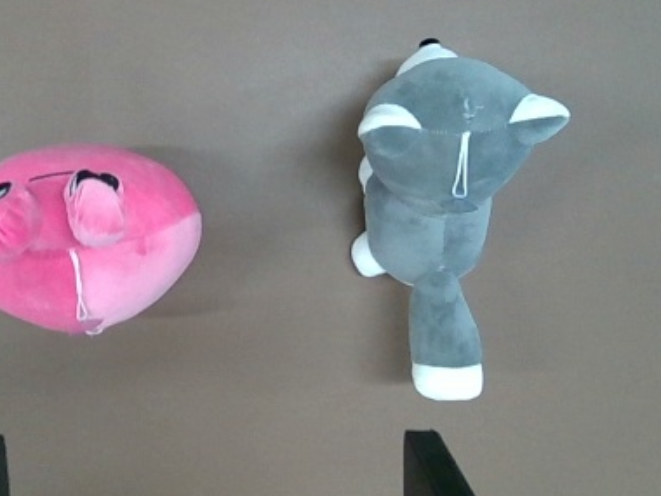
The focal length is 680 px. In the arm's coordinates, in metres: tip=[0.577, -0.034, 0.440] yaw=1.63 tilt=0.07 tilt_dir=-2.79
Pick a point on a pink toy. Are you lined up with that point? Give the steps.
Pink toy: pixel (77, 239)
Spot straight below the gripper: (244, 239)
Offset right in the picture ≈ -0.106 m
Offset up in the picture ≈ 0.020 m
Picture right, in the arm's axes = (cos(yaw), sin(yaw)) = (cos(1.63), sin(1.63)) = (-0.059, 0.998)
Picture up, in the arm's axes = (-sin(yaw), cos(yaw)) = (-0.998, -0.059)
Move = offset right * picture right + offset up * picture up = -0.106 * (-0.059, 0.998) + 0.020 * (-0.998, -0.059) = (-0.014, -0.107) m
New position = tip + move = (0.577, -0.034) + (-0.014, -0.107) = (0.563, -0.141) m
Distance to move = sqrt((-0.014)^2 + (-0.107)^2) = 0.108 m
Lined up (within 0.02 m)? 0.108 >= 0.02, so no
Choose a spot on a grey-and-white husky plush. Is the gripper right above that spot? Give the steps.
Grey-and-white husky plush: pixel (447, 171)
Spot straight below the gripper: (244, 239)
Offset right in the picture ≈ 0.142 m
Offset up in the picture ≈ 0.062 m
Picture right, in the arm's axes = (cos(yaw), sin(yaw)) = (cos(1.63), sin(1.63)) = (-0.059, 0.998)
Picture up, in the arm's axes = (-sin(yaw), cos(yaw)) = (-0.998, -0.059)
Move = offset right * picture right + offset up * picture up = 0.142 * (-0.059, 0.998) + 0.062 * (-0.998, -0.059) = (-0.070, 0.138) m
New position = tip + move = (0.577, -0.034) + (-0.070, 0.138) = (0.507, 0.104) m
Distance to move = sqrt((-0.070)^2 + 0.138^2) = 0.155 m
Lined up (within 0.02 m)? 0.155 >= 0.02, so no
